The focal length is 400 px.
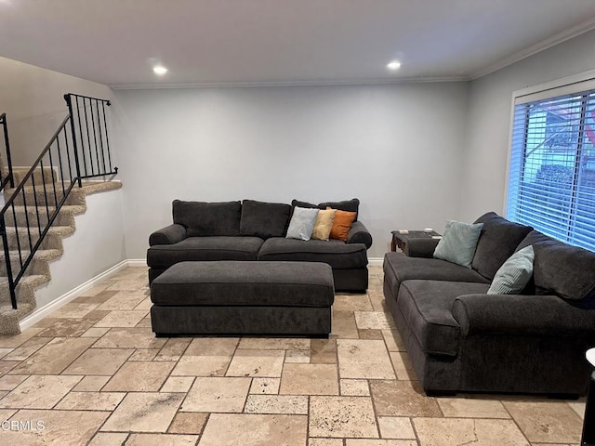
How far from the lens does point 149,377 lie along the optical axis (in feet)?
9.05

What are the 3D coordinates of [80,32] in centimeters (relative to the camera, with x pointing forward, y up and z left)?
(280, 132, 150)

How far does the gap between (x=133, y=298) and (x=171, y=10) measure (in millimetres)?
2970

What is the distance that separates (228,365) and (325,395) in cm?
77

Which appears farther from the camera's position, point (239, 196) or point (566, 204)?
point (239, 196)

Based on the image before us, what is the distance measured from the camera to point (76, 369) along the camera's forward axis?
2.88 metres

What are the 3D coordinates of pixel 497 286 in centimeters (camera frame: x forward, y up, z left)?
(263, -42, -131)

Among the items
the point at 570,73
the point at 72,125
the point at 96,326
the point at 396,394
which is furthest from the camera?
the point at 72,125

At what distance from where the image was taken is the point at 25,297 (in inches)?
141

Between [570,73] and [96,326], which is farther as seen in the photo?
[96,326]

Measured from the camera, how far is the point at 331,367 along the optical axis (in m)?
2.86

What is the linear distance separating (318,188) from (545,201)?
8.65ft

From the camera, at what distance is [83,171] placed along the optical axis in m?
5.28

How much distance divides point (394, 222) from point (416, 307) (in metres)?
2.71

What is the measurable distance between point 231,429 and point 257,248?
2.37 m

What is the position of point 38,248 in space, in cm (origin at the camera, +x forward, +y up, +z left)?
(404, -26, 259)

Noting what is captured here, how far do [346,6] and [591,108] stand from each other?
1919 millimetres

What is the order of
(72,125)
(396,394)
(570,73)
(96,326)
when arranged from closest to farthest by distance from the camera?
(396,394) < (570,73) < (96,326) < (72,125)

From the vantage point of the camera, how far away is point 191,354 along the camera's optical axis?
10.0 ft

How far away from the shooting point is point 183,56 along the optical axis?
3582 millimetres

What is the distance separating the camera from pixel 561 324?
231 cm

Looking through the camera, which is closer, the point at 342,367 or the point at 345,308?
the point at 342,367

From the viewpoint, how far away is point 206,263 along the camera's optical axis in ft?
12.1
